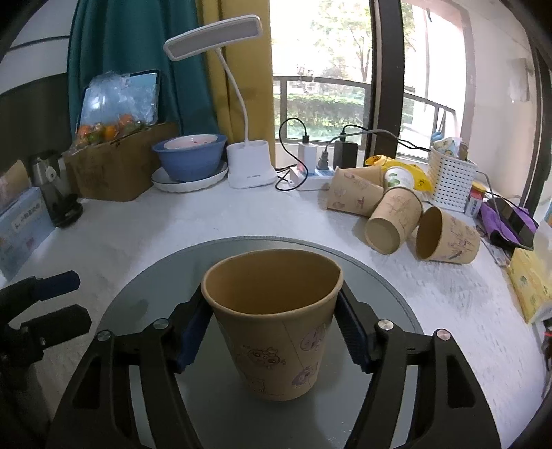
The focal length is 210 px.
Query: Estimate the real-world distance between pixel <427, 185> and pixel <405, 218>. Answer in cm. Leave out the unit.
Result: 21.8
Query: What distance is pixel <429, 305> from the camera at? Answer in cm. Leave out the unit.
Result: 17.5
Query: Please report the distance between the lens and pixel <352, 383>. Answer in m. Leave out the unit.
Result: 0.121
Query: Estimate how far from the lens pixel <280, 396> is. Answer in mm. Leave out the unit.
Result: 98
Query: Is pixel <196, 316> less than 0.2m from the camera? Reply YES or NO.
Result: YES
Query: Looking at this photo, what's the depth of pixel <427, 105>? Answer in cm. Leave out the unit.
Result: 147.2
